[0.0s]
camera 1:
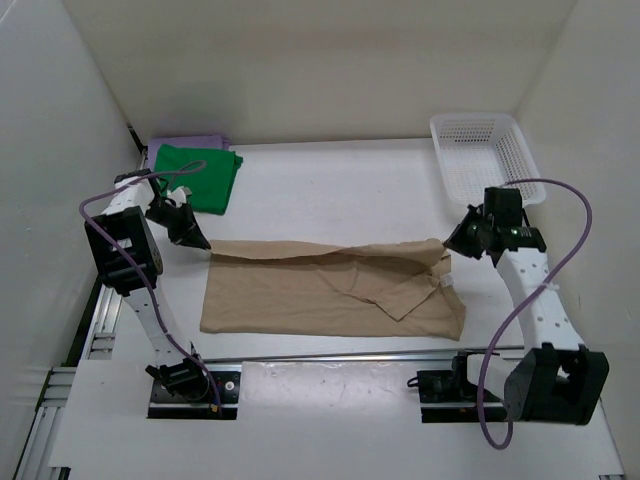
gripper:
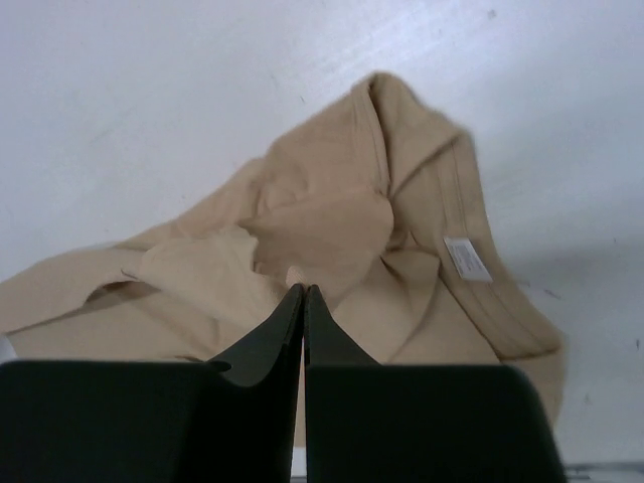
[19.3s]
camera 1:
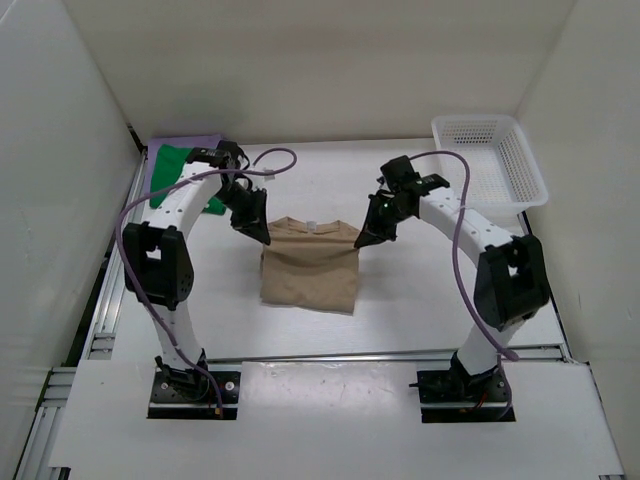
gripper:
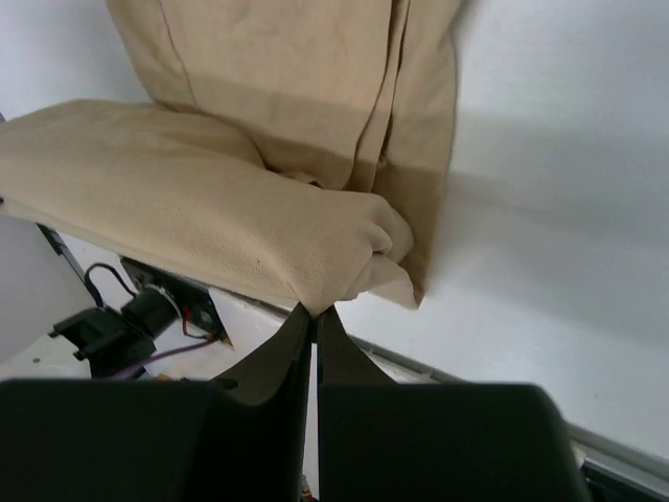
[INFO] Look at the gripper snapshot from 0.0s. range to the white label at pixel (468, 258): 24 centimetres.
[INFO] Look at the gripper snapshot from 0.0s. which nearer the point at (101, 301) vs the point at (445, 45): The point at (445, 45).
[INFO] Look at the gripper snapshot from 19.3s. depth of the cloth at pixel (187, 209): 18 centimetres.
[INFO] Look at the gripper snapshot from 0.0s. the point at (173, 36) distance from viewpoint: 30 centimetres.
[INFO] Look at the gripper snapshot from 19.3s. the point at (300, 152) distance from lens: 27 centimetres.
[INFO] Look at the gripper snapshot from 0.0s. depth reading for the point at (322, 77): 26 centimetres.
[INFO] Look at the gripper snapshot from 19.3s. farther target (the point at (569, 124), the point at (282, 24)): The point at (282, 24).
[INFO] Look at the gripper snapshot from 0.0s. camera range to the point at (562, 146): 22 centimetres.
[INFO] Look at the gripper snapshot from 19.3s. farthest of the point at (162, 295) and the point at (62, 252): The point at (62, 252).
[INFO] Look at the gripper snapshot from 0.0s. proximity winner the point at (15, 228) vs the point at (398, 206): The point at (398, 206).
